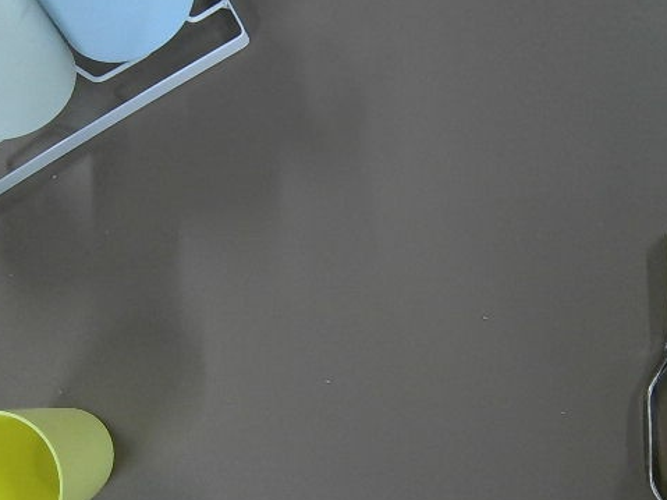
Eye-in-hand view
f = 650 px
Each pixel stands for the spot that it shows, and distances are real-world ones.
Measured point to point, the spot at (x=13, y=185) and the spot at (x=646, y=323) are 0.40 metres apart.
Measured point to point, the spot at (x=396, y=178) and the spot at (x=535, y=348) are 0.13 metres apart.
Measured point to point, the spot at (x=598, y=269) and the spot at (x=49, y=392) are 0.34 metres apart.
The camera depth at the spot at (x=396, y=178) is 0.40 metres.
